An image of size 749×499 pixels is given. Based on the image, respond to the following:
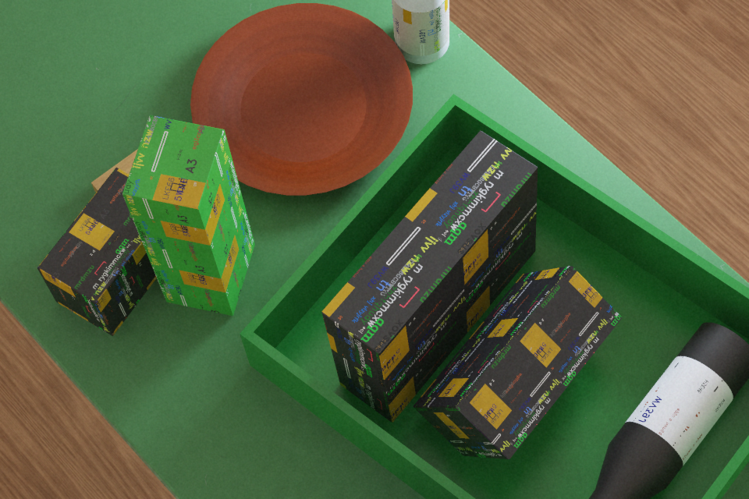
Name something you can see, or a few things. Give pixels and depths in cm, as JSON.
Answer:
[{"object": "box", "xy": [434, 276], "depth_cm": 131.4}]

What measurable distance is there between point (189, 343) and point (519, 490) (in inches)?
12.82

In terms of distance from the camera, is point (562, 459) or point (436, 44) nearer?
point (562, 459)

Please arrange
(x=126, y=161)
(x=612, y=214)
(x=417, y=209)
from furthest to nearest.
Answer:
(x=126, y=161), (x=612, y=214), (x=417, y=209)

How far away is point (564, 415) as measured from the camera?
1424 mm

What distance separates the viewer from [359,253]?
4.925 ft

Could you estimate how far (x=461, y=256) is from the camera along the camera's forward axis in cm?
132.0

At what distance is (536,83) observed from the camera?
2.384m

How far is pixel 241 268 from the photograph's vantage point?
1478 mm

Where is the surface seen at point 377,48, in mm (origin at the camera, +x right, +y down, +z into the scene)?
(3, -195, 1579)

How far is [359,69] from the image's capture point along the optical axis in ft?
5.193

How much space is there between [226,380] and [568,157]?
385mm

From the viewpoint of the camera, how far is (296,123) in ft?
5.127

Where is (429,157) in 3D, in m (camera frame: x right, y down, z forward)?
(0.051, -0.086, 1.507)

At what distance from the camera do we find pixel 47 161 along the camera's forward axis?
5.128ft

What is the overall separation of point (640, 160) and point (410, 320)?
1.091 m

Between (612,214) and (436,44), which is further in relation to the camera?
(436,44)

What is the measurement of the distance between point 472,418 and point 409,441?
0.117 m
